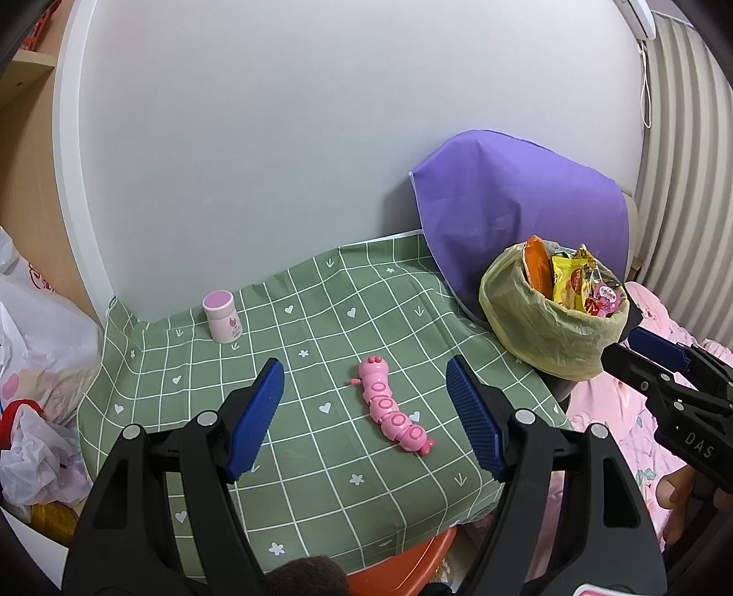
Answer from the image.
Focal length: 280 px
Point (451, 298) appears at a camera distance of 0.468 m.
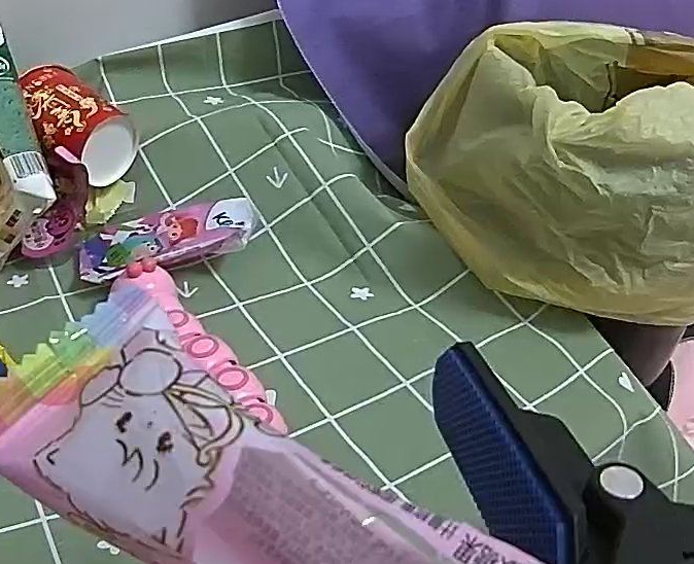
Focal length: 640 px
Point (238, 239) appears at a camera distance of 0.383 m.
